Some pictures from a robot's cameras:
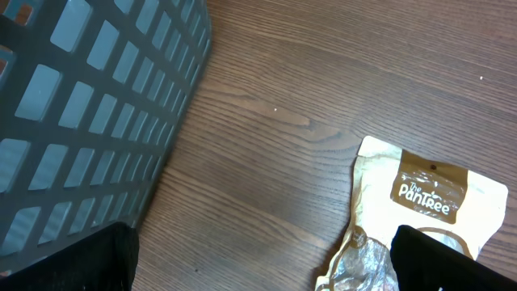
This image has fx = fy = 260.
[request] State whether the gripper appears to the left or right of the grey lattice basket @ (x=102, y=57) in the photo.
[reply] Right.
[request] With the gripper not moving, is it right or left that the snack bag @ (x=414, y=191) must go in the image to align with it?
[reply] Left.
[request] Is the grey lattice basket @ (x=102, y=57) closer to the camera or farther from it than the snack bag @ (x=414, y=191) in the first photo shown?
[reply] Closer.
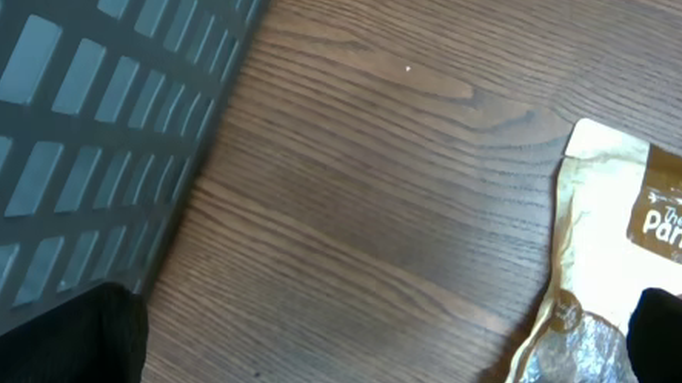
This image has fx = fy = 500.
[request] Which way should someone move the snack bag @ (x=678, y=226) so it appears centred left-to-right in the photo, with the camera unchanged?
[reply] Left.
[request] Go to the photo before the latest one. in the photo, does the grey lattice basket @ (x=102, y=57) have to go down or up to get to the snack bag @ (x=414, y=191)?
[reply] Down.
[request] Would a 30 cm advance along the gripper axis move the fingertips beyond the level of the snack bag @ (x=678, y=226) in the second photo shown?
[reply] Yes.
